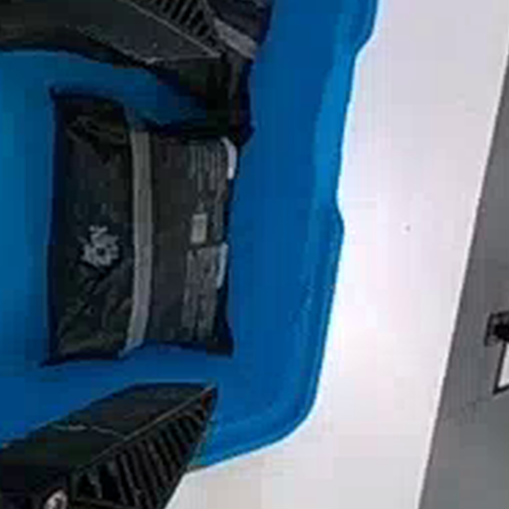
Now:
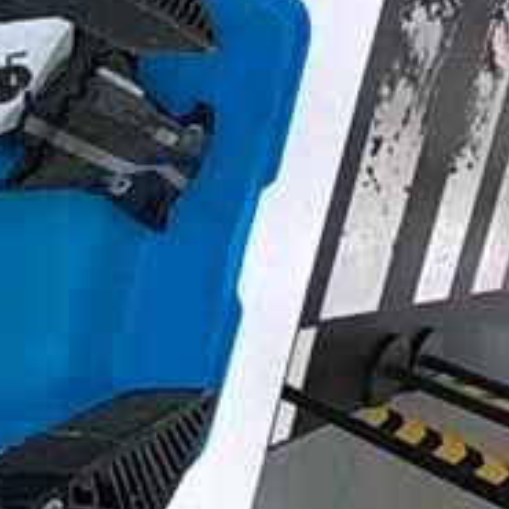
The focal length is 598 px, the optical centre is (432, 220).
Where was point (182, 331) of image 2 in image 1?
[274, 253]
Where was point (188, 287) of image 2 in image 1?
[276, 195]
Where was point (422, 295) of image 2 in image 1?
out of view
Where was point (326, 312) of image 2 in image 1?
out of view
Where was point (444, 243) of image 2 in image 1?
out of view
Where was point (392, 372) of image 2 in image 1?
out of view
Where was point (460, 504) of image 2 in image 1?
out of view
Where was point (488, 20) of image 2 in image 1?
out of view
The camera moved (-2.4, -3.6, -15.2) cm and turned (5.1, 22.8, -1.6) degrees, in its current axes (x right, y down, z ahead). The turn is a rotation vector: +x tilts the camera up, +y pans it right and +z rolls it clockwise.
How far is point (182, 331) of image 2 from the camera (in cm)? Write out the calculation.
In image 1: (274, 253)
Lens distortion: small
Without the rotation = (274, 253) rotated by (-5.1, -22.8, 1.6) degrees = (-34, 312)
Shift in x = -34 − 182 = -216 px
Pixels from centre = -34 − 432 = -466 px
Depth = (focal length × move right − pixels from centre × move ahead) ÷ shift = (598 × (-2.4) − (-466) × (-15.2)) ÷ (-216) = (-1435.2 − 7083.2) ÷ (-216) = -8518.4 ÷ (-216) = 39.4 cm
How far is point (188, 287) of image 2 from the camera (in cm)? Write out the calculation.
In image 1: (276, 195)
Lens distortion: small
Without the rotation = (276, 195) rotated by (-5.1, -22.8, 1.6) degrees = (-25, 240)
Shift in x = -25 − 188 = -213 px
Pixels from centre = -25 − 432 = -457 px
Depth = (focal length × move right − pixels from centre × move ahead) ÷ shift = (598 × (-2.4) − (-457) × (-15.2)) ÷ (-213) = (-1435.2 − 6946.4) ÷ (-213) = -8381.6 ÷ (-213) = 39.4 cm
